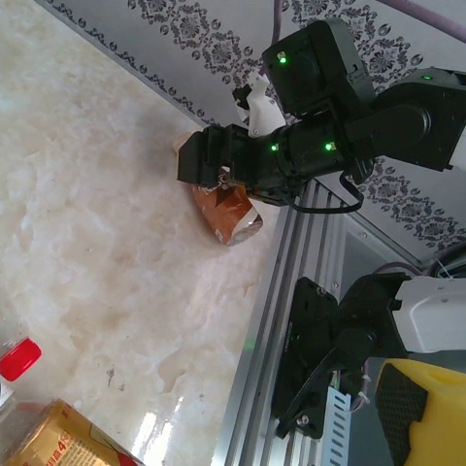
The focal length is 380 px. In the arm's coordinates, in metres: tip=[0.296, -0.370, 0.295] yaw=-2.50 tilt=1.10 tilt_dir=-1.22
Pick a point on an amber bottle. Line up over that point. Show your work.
Amber bottle: at (64, 442)
Going straight down, the gripper lands at: (28, 438)
Gap right in the picture ~ 0.024 m
Gap up in the picture ~ -0.001 m
Picture right, in the arm's axes = (cos(yaw), sin(yaw)) = (cos(-2.50), sin(-2.50)) = (-0.801, -0.598)
Picture up, in the arm's axes = (-sin(yaw), cos(yaw)) = (0.598, -0.801)
Move = gap right * picture right + gap up * picture up = 0.024 * (-0.801, -0.598) + (-0.001) * (0.598, -0.801) = (-0.020, -0.014) m
New position = tip + move = (0.296, -0.370) + (-0.020, -0.014) = (0.276, -0.384) m
Length of the move = sqrt((-0.020)**2 + (-0.014)**2) = 0.024 m
Lined up to begin with (within 0.02 m)? 0.024 >= 0.02, so no
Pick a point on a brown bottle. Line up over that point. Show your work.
Brown bottle: at (231, 212)
Going straight down, the gripper lands at: (28, 438)
Gap right in the picture ~ 0.180 m
Gap up in the picture ~ 0.249 m
Picture right, in the arm's axes = (cos(yaw), sin(yaw)) = (cos(-2.50), sin(-2.50)) = (-0.801, -0.598)
Picture up, in the arm's axes = (-sin(yaw), cos(yaw)) = (0.598, -0.801)
Move = gap right * picture right + gap up * picture up = 0.180 * (-0.801, -0.598) + 0.249 * (0.598, -0.801) = (0.005, -0.307) m
New position = tip + move = (0.296, -0.370) + (0.005, -0.307) = (0.301, -0.677) m
Length of the move = sqrt(0.005**2 + (-0.307)**2) = 0.307 m
Lined up to begin with (within 0.02 m)? 0.307 >= 0.02, so no
